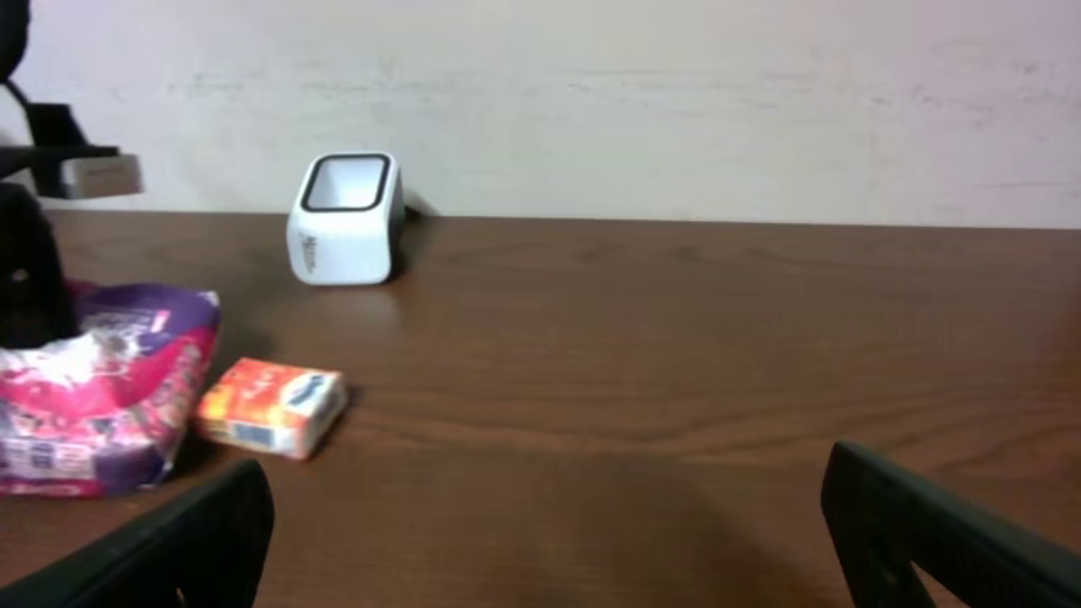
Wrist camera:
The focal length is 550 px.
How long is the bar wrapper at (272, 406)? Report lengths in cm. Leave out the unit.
7.6
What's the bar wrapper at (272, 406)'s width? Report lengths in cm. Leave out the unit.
5.4
